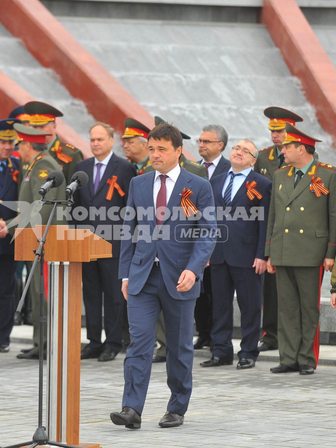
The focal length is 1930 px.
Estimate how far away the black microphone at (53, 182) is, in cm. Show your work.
Opposite edges: (38, 191), (63, 175)
Physical size parallel to the image plane: about 17.9 cm
Apparent size = sqrt((63 - 38)^2 + (191 - 175)^2) = 30 px
Distance = focal length * physical size / apparent size = 1930 * 17.9 / 30 = 1151.6 cm
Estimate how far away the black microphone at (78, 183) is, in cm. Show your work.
Opposite edges: (65, 192), (88, 175)
Physical size parallel to the image plane: about 17.2 cm
Apparent size = sqrt((88 - 65)^2 + (192 - 175)^2) = 29 px
Distance = focal length * physical size / apparent size = 1930 * 17.2 / 29 = 1144.7 cm
